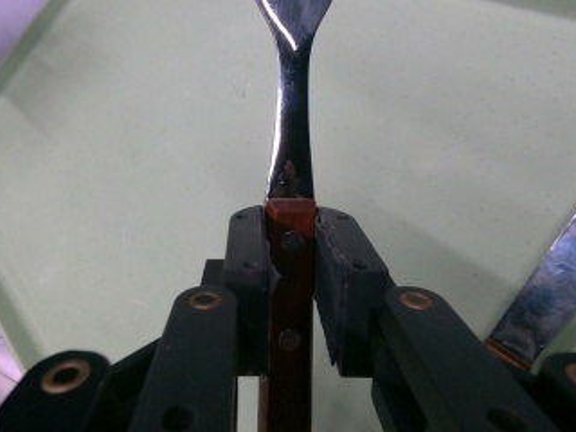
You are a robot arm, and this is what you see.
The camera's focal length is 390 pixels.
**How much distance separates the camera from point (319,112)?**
Its depth is about 0.181 m.

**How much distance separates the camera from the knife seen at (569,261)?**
Its depth is about 0.126 m.

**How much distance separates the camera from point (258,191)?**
Its depth is about 0.180 m.

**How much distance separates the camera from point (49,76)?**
Its depth is about 0.274 m.

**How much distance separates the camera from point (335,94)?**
Its depth is about 0.181 m.

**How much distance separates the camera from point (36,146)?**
Its depth is about 0.252 m.

